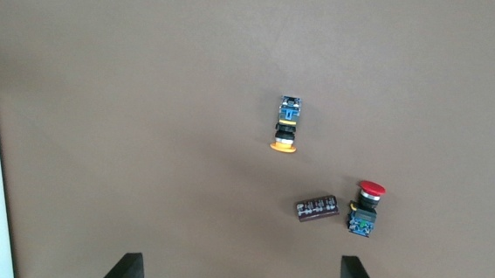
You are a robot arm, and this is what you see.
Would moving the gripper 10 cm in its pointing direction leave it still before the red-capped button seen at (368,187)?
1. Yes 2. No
1.
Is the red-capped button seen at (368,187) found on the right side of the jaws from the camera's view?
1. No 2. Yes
2.
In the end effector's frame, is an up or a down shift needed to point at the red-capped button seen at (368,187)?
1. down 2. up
1.
